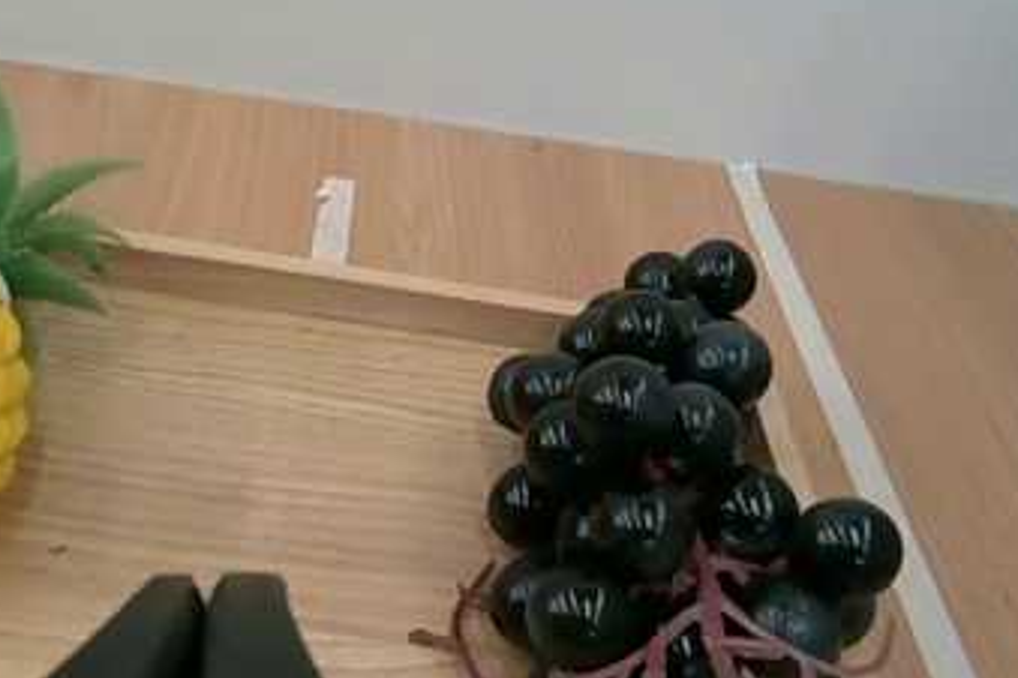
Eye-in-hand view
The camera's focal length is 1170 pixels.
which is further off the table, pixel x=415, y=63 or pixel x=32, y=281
pixel x=32, y=281
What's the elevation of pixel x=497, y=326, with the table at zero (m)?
0.016
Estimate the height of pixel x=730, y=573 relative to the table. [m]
0.046
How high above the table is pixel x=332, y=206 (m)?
0.000
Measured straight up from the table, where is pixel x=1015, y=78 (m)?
0.054
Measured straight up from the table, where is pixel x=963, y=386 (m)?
0.000
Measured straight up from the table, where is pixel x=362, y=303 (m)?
0.016
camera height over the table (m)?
0.221
